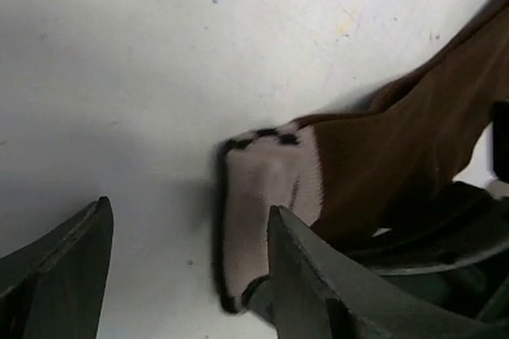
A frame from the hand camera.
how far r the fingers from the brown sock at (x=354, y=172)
About 9.8 cm
